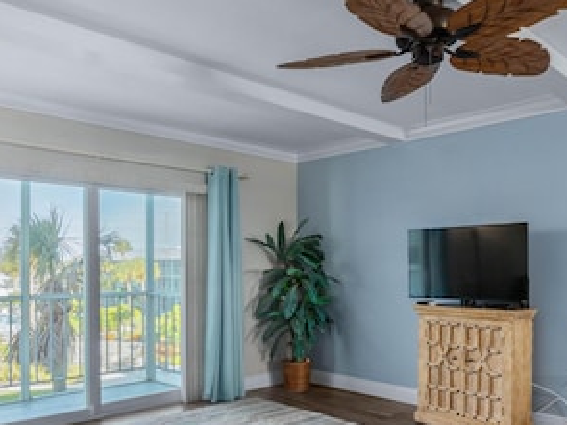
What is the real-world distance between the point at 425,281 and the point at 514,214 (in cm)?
85

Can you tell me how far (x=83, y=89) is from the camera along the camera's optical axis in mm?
3788

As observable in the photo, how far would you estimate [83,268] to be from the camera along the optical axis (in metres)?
4.31

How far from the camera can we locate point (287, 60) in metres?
3.34

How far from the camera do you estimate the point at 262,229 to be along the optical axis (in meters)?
5.45

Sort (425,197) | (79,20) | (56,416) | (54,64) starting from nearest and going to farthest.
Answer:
(79,20), (54,64), (56,416), (425,197)

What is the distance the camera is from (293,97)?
389 centimetres

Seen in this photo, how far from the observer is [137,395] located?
4.53 meters

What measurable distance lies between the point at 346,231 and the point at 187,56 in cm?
264

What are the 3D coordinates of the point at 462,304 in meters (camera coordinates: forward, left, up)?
(4.13, -1.42, -0.74)

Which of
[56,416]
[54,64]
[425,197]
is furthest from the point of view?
[425,197]

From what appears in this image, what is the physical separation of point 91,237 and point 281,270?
6.25ft

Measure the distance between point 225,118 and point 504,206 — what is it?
7.71ft

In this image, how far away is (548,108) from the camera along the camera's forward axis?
4031mm

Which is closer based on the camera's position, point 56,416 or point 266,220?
point 56,416

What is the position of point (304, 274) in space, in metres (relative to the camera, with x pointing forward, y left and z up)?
(5.20, -0.21, -0.63)

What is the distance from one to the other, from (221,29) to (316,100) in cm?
129

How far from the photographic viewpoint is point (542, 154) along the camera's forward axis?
13.3ft

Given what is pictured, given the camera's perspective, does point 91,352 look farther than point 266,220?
No

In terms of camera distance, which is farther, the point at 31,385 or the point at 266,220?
the point at 266,220

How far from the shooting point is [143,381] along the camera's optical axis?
15.8 ft

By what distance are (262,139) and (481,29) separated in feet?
10.6

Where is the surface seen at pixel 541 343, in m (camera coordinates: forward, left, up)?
(3.93, -1.97, -1.01)
